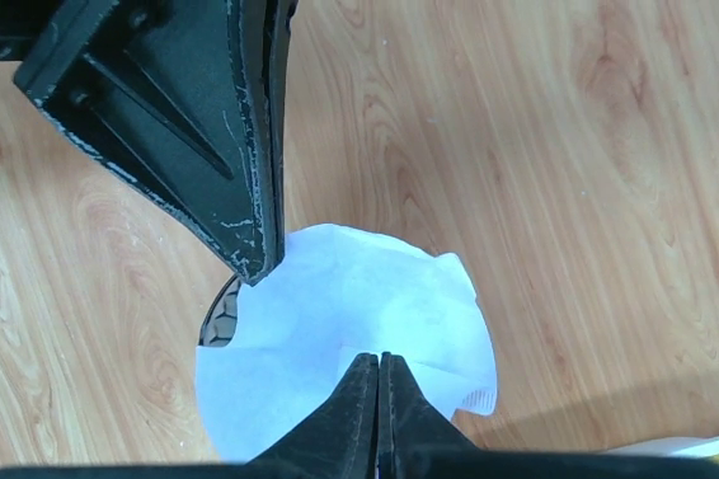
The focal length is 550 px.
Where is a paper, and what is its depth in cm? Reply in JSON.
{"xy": [358, 295], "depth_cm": 20.1}
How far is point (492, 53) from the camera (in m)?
0.397
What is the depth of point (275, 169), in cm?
17.2
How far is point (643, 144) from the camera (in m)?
0.410
